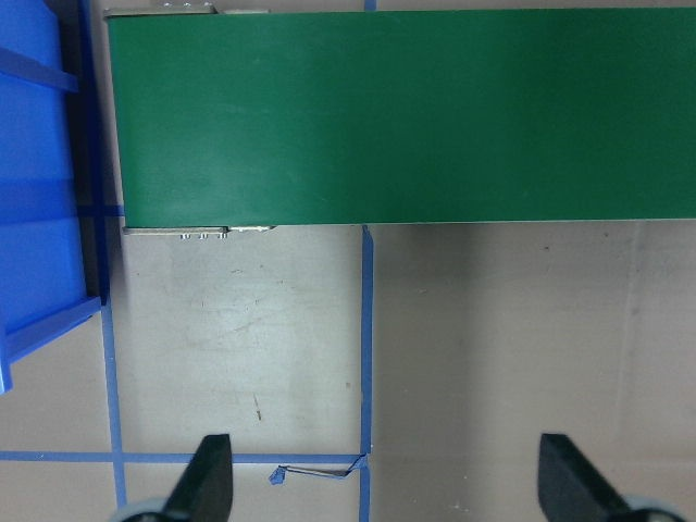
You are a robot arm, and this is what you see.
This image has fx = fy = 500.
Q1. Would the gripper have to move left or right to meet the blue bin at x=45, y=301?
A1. Left

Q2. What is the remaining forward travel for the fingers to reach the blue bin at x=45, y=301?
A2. 22.9 centimeters

